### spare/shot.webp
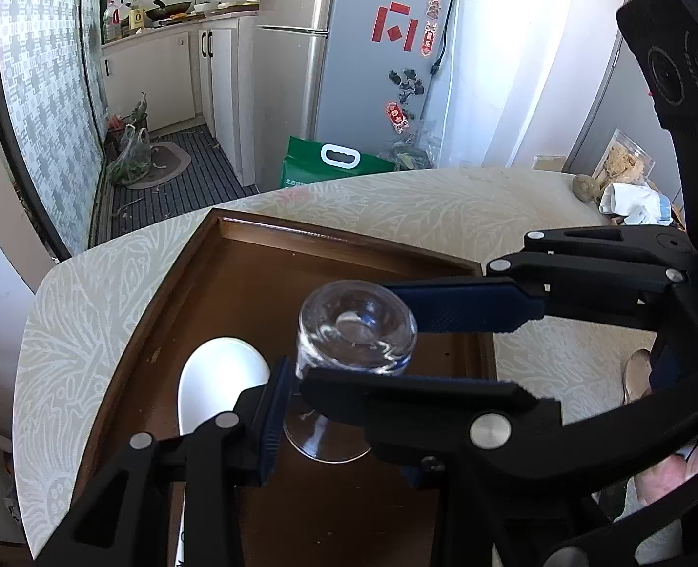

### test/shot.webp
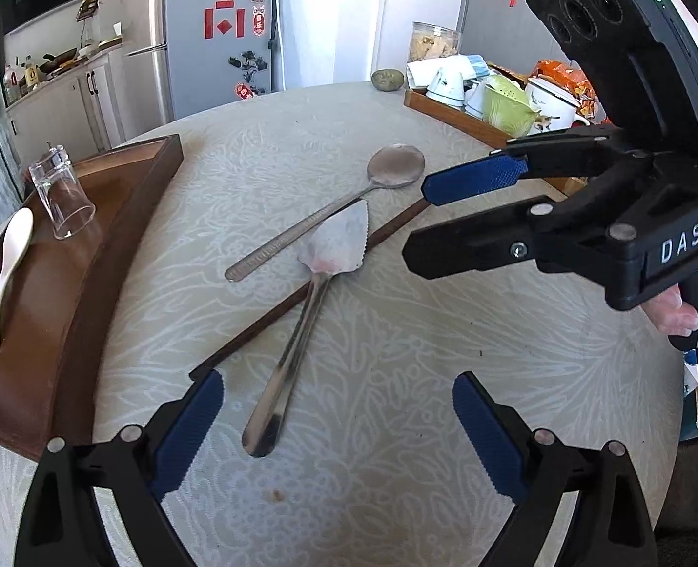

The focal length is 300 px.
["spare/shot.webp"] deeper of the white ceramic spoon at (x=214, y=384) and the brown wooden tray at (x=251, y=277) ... brown wooden tray
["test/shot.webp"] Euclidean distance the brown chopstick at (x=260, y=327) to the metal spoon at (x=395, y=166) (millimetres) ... 169
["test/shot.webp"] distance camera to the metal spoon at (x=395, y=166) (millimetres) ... 231
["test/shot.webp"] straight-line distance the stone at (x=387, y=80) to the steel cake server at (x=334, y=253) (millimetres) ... 445
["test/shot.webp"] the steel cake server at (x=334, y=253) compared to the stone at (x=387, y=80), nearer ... steel cake server
